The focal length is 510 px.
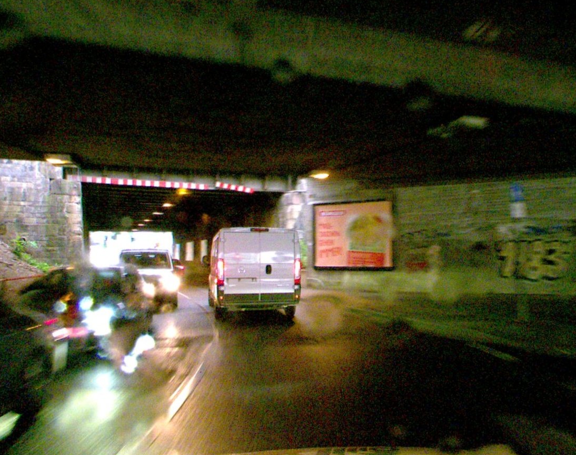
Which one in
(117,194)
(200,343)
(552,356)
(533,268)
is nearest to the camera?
(552,356)

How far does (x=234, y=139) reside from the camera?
13.2m

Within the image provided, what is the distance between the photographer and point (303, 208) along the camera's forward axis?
81.9 feet

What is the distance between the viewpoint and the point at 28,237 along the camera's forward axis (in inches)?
831

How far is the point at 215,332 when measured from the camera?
10761mm

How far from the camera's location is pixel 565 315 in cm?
1072

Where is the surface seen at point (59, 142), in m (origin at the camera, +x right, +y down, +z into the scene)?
(-5.60, -2.08, 13.81)

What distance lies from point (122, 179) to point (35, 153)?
7806mm

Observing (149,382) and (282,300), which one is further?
(282,300)

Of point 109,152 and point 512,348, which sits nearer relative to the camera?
point 512,348

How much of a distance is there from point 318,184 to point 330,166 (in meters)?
4.81

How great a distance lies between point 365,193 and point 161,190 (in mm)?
10253

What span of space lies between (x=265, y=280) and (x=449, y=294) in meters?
8.48

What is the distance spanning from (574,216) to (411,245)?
19.1 feet

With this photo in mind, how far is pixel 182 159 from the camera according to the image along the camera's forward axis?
16098 millimetres

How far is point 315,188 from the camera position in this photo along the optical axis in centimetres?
2197

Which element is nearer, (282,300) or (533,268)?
(282,300)

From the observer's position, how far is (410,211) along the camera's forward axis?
756 inches

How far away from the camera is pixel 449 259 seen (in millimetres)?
18128

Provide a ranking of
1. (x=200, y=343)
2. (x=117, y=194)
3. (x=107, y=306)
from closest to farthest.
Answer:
(x=107, y=306), (x=200, y=343), (x=117, y=194)

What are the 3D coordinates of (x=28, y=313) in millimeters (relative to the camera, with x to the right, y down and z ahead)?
(-2608, 876, 5577)

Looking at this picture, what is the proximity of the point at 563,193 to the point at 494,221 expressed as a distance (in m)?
2.47

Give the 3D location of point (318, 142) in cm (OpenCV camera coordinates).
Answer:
(88, -215, 1334)
